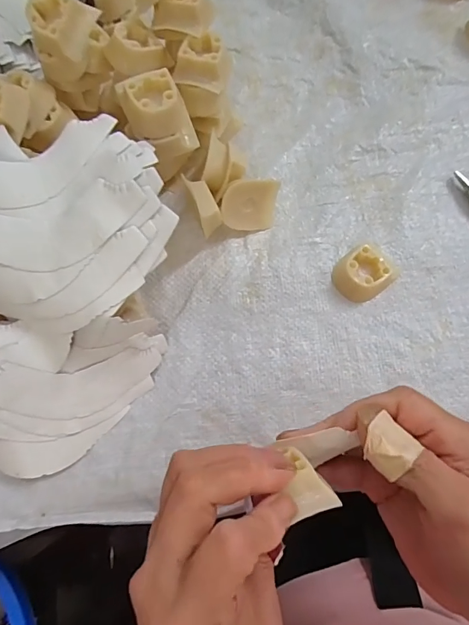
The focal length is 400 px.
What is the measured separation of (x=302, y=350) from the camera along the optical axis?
29.6 centimetres

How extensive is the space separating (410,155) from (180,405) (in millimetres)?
281

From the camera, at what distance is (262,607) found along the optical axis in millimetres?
173

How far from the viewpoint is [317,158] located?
346mm

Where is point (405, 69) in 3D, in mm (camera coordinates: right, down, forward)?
(154, -219, 362)

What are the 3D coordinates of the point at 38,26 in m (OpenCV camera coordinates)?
(-0.132, -0.192, 0.270)

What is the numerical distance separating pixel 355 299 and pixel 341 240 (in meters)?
0.053

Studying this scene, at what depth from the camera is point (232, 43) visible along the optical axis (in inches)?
15.26

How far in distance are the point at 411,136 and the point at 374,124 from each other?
3.3cm

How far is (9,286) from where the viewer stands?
9.50 inches

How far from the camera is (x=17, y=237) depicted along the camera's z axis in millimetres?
237

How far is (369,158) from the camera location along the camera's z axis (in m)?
0.344

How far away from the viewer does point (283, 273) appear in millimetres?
315

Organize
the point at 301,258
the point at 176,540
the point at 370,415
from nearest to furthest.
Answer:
the point at 176,540, the point at 370,415, the point at 301,258

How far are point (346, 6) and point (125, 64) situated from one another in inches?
9.38

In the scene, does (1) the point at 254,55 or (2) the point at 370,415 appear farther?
(1) the point at 254,55

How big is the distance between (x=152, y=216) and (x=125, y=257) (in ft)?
0.097

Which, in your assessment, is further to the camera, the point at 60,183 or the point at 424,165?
the point at 424,165

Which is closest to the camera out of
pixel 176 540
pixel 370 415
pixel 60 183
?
pixel 176 540

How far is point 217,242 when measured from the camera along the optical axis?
0.322 meters

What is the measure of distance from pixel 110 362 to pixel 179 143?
0.156 metres

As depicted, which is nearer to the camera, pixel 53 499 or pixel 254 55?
pixel 53 499

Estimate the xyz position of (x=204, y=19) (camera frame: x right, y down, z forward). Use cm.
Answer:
(-2.1, -20.9, 28.7)
